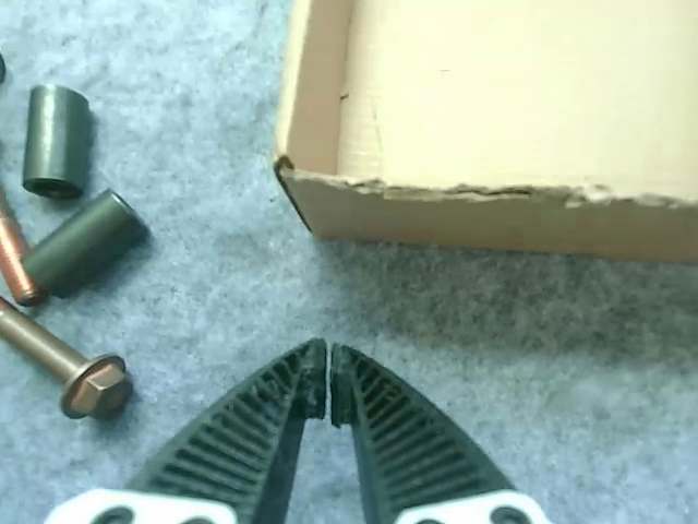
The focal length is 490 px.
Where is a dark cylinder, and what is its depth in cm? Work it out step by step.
Location: (59, 126)
Opposite edges: (53, 197), (63, 88)
Span in the image = sqrt((63 - 53)**2 + (197 - 88)**2) = 109 px
Actual span ~ 3.8 cm
Depth = focal length * actual span / span in the image = 490 * 3.8 / 109 = 17.1 cm
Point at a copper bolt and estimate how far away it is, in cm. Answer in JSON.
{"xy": [98, 390], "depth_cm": 13.6}
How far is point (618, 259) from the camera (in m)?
0.15
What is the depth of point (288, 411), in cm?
10.1
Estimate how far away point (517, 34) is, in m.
0.17
